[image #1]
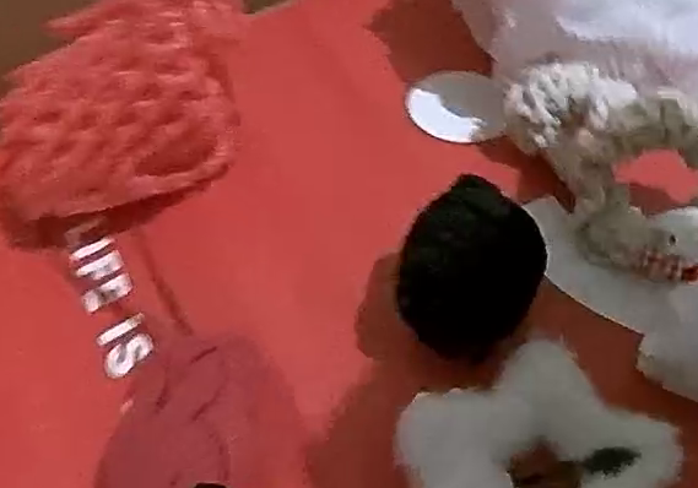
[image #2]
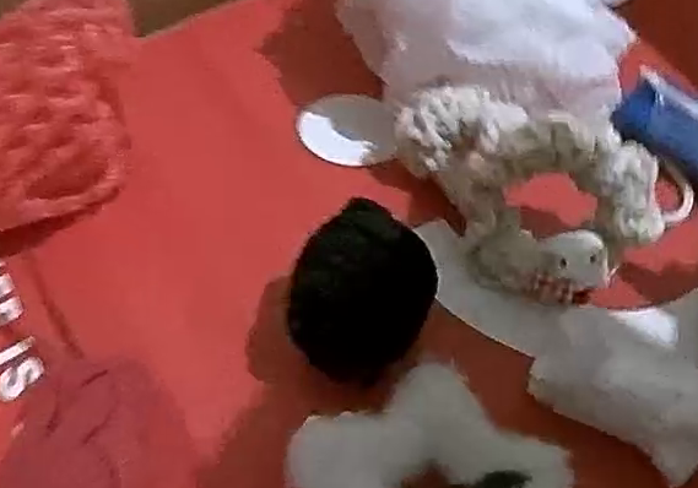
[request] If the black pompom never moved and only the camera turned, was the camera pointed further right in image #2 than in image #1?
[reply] Yes.
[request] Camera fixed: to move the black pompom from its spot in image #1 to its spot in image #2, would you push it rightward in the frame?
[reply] No.
